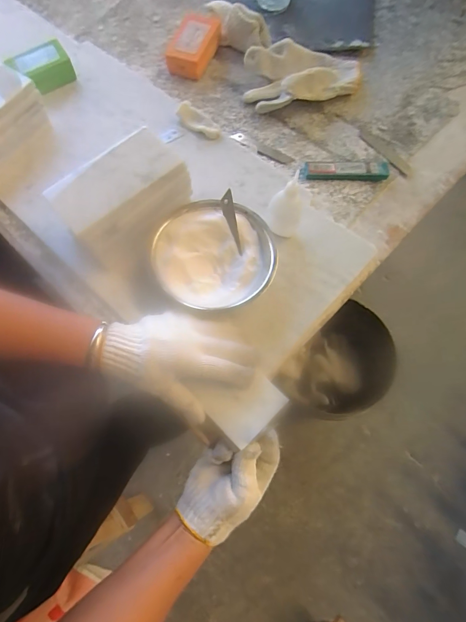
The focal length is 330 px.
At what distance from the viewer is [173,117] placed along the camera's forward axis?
523mm

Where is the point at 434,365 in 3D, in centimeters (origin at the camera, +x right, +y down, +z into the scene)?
(72.1, 21.5, 126.2)

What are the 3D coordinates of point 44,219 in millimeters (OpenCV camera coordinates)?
(-263, -122, 439)

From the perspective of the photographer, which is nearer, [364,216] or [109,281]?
[109,281]

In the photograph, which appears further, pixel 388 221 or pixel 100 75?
pixel 100 75

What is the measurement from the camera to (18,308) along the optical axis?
29.2 centimetres

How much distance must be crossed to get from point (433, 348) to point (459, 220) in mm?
562

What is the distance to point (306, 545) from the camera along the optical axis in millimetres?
1039

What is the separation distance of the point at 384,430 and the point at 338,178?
981 millimetres

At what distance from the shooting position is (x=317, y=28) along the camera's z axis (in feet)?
2.109

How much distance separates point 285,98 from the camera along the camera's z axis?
21.77 inches

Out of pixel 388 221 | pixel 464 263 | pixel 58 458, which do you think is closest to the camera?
pixel 58 458

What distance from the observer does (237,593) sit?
38.80 inches

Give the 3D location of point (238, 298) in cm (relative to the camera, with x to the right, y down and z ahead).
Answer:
(0.2, -1.1, 38.5)

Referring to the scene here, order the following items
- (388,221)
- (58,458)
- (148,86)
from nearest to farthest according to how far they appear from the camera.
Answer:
(58,458) < (388,221) < (148,86)

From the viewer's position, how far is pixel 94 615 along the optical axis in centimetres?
27.2

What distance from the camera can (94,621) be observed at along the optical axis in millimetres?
267

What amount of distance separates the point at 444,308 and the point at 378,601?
3.438 feet

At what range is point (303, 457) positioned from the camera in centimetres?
108.5

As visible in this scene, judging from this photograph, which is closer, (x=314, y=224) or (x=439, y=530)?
(x=314, y=224)

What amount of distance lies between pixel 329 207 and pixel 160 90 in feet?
1.089

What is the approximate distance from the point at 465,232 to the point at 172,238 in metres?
1.482

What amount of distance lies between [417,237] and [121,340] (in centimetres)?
139.7
